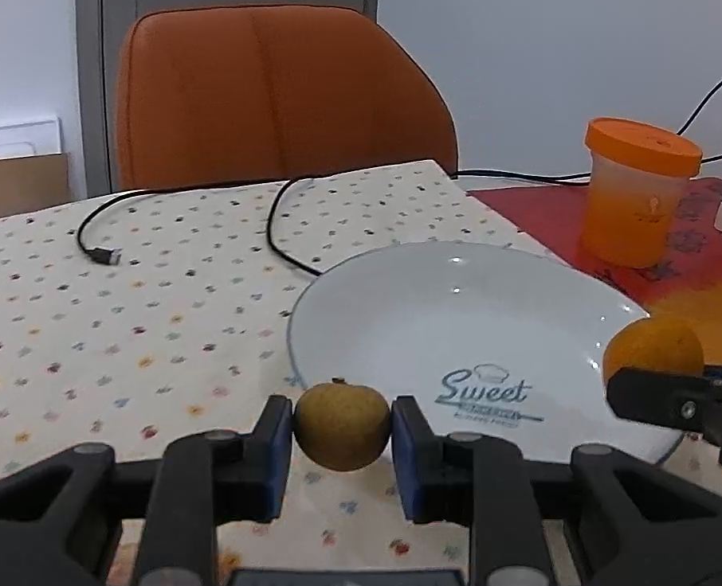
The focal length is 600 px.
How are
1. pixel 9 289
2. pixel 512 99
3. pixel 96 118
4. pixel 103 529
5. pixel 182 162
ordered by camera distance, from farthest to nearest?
pixel 96 118, pixel 512 99, pixel 182 162, pixel 9 289, pixel 103 529

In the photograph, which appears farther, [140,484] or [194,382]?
[194,382]

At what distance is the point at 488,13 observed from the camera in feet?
4.142

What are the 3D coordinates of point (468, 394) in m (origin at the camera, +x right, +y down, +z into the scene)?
(0.057, 0.054, 0.309)

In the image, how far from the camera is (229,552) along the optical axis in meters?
0.215

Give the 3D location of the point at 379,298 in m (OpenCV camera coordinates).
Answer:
(0.011, 0.003, 0.347)

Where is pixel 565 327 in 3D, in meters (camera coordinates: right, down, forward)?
(0.126, 0.022, 0.351)

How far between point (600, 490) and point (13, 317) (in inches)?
14.16

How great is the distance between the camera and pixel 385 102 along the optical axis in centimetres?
76.8

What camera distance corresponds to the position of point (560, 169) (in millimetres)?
1168

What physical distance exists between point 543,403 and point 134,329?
23.8 cm

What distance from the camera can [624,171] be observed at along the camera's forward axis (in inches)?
17.23

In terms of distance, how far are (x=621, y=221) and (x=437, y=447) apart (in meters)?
0.412

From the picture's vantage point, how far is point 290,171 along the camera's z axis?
0.739 metres

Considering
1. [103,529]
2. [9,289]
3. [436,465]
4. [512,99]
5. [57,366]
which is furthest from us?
[512,99]

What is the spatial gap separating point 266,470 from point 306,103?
2.257 ft

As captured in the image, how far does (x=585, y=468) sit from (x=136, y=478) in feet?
0.246

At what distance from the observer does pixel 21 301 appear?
351 millimetres

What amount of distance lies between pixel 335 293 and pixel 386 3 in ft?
5.232

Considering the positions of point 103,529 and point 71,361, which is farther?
point 71,361

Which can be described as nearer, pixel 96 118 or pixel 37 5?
pixel 37 5

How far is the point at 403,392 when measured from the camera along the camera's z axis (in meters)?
0.304

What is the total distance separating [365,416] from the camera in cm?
14.0
